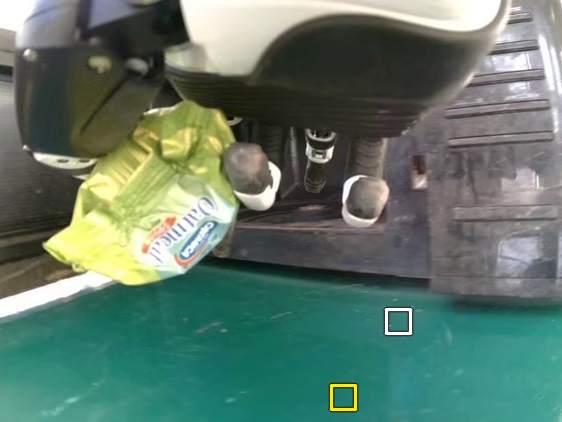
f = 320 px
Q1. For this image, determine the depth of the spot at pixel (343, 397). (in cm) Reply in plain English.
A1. 12.5 cm or so.

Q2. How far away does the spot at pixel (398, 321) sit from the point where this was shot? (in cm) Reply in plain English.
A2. Maybe 18.8 cm.

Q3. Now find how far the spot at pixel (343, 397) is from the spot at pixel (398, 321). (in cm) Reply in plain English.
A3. Straight line: 7.7 cm.

